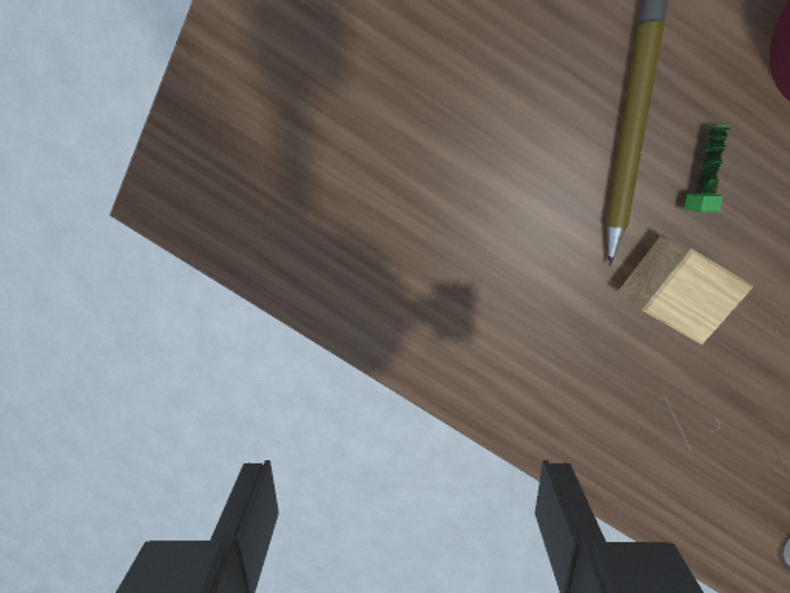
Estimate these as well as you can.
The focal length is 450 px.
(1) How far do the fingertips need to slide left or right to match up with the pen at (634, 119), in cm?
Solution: 9.2cm to the right.
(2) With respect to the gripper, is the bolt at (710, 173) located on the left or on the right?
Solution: Right.
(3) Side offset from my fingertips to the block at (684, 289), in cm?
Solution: 11.1cm to the right.
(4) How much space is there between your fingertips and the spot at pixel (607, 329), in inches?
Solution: About 5.7in.
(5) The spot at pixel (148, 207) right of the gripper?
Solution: No.
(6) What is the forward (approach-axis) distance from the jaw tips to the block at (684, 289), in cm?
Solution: About 7.7cm.
